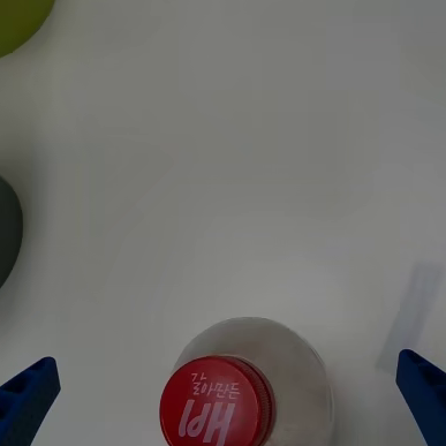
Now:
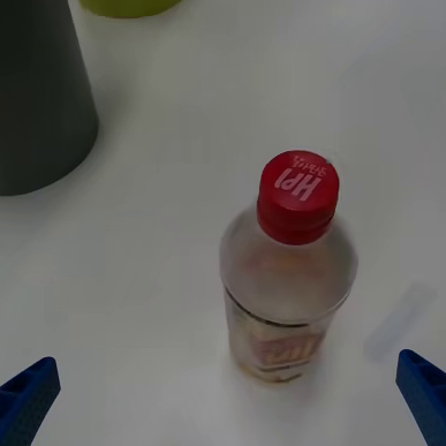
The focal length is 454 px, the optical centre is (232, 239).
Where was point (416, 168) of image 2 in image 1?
[374, 126]
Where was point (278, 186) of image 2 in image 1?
[184, 432]
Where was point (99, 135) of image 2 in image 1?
[23, 215]
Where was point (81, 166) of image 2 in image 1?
[18, 260]
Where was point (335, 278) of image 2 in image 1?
[308, 436]
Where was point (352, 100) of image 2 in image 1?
[278, 66]
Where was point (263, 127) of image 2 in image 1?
[191, 138]
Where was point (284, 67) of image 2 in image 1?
[189, 52]
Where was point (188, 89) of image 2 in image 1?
[95, 122]
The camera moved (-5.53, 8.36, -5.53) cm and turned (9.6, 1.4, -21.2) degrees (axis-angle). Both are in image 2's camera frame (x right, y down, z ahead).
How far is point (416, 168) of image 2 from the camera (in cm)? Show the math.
Match in image 1: (374, 126)
Lens distortion: small
With the camera's turn undone = (374, 126) rotated by (-9.6, -1.4, 21.2) degrees = (376, 258)
Parallax in y = 258 - 168 = 90 px
Pixels from centre = 258 - 239 = 19 px
Depth = (focal length × move down - pixels from centre × move ahead) / parallax = (454 × 8.36 - 19 × (-5.53)) / 90 = (3795.44 - (-105.07)) / 90 = 3900.51 / 90 = 43.3 cm
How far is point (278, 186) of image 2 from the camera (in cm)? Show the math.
Match in image 1: (184, 432)
Lens distortion: small
With the camera's turn undone = (184, 432) rotated by (-9.6, -1.4, 21.2) degrees = (81, 492)
Parallax in y = 492 - 186 = 306 px
Pixels from centre = 492 - 239 = 253 px
Depth = (focal length × move down - pixels from centre × move ahead) / parallax = (454 × 8.36 - 253 × (-5.53)) / 306 = (3795.44 - (-1399.09)) / 306 = 5194.53 / 306 = 17.0 cm
